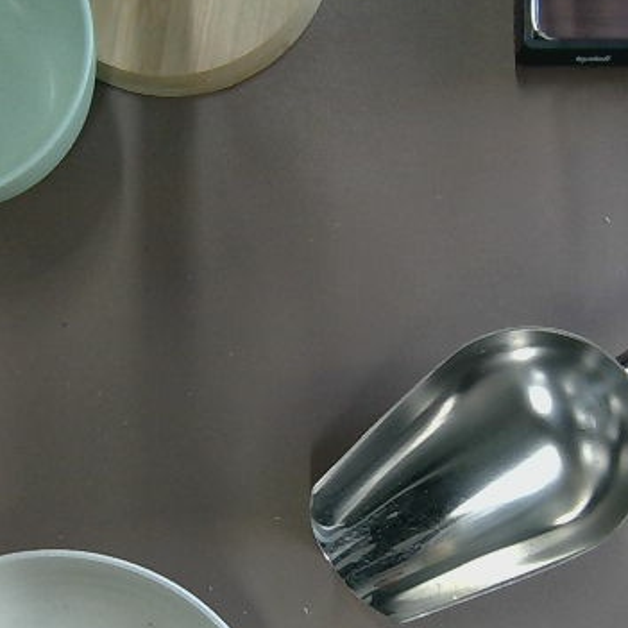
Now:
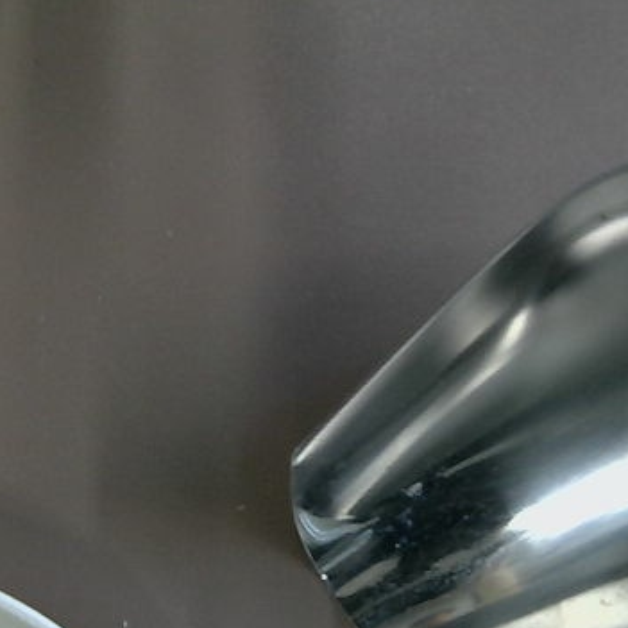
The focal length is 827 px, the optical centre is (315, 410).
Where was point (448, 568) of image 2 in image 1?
[400, 550]
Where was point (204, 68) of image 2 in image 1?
[250, 252]
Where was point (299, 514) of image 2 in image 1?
[314, 522]
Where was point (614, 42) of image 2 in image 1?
[494, 236]
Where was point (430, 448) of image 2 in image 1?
[389, 482]
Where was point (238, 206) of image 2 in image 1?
[273, 336]
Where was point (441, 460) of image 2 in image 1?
[395, 487]
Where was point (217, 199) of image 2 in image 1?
[260, 332]
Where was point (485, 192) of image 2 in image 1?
[419, 327]
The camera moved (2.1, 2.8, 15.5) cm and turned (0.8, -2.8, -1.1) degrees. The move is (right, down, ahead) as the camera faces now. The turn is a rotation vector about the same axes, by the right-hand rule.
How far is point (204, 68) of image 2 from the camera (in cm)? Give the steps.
Match in image 1: (250, 252)
Lens distortion: small
Without the rotation = (250, 252) rotated by (-0.8, 2.8, 1.1) degrees = (294, 264)
Shift in y = 264 − 68 = 196 px
Pixels from centre = 264 − 410 = -146 px
Depth = (focal length × move down − pixels from centre × move ahead) ÷ shift = (827 × 2.8 − (-146) × 15.5) ÷ 196 = (2315.6 − (-2263)) ÷ 196 = 4578.6 ÷ 196 = 23.4 cm
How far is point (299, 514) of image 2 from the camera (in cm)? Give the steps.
Match in image 1: (314, 522)
Lens distortion: small
Without the rotation = (314, 522) rotated by (-0.8, 2.8, 1.1) degrees = (352, 534)
Shift in x = 352 − 299 = 53 px
Pixels from centre = 352 − 315 = 37 px
Depth = (focal length × move right − pixels from centre × move ahead) ÷ shift = (827 × 2.1 − 37 × 15.5) ÷ 53 = (1736.7 − 573.5) ÷ 53 = 1163.2 ÷ 53 = 21.9 cm
